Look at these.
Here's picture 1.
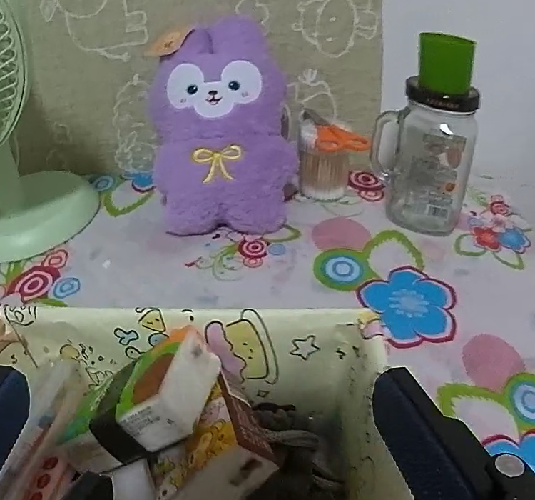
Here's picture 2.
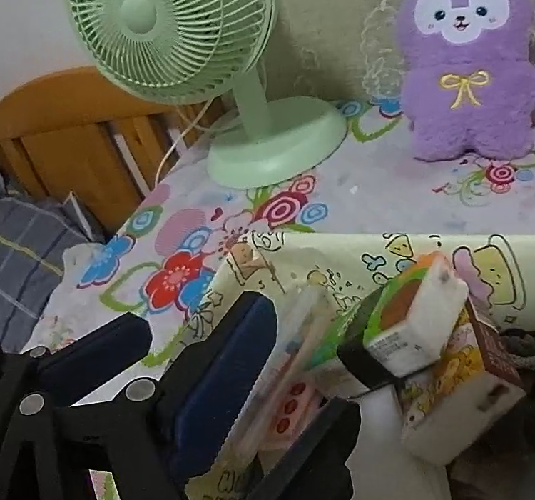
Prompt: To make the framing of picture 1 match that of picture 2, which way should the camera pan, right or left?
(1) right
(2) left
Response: 2

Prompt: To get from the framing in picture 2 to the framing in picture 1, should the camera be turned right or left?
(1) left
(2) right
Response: 2

